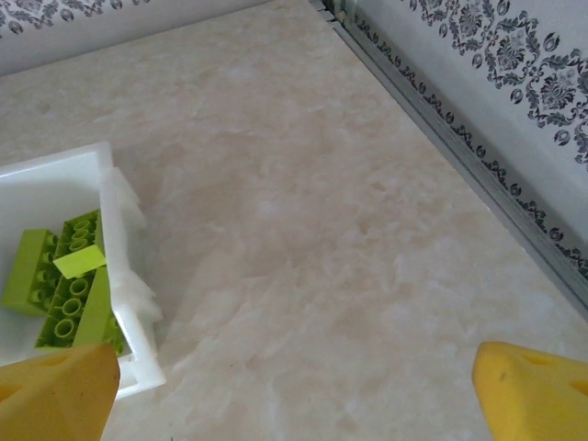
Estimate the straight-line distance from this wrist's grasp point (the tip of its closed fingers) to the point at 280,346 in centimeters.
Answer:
19.3

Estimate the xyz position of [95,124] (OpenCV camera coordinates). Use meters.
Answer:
(-0.224, -0.112, 0.403)

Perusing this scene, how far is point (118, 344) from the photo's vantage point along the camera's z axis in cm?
26.7

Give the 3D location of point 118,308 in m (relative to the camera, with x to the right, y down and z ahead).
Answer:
(-0.106, 0.050, 0.216)

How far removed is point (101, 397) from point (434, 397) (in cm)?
23.8

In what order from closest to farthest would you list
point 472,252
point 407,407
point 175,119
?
point 407,407 < point 472,252 < point 175,119

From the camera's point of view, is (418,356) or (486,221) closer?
(418,356)

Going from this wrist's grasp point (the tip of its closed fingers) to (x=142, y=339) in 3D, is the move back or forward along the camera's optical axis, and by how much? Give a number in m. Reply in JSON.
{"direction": "forward", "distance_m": 0.132}

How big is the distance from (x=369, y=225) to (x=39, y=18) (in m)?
0.462

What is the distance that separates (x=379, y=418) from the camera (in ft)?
0.820

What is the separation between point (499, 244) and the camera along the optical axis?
314mm

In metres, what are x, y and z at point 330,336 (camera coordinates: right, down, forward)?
(0.028, 0.087, 0.280)

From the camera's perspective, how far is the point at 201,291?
301 millimetres

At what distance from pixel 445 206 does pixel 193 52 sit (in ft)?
1.185

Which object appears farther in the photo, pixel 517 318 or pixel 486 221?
pixel 486 221

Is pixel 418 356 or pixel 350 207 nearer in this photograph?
pixel 418 356

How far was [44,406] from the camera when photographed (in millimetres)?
68

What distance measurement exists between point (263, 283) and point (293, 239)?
0.049 meters

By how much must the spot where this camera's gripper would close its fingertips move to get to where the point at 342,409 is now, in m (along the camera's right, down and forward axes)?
(0.033, 0.095, 0.160)

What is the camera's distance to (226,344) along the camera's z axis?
279 mm

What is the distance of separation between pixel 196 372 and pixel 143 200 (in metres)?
0.172

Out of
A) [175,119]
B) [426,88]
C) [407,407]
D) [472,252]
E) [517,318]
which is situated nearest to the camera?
[407,407]

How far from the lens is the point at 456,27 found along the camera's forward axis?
14.93 inches

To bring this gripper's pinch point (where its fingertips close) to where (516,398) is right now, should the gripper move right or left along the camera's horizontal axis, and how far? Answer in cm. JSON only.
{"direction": "right", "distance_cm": 4.8}

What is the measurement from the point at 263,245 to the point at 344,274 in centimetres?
7.5

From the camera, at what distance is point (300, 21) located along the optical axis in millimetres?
490

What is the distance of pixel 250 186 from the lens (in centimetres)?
35.4
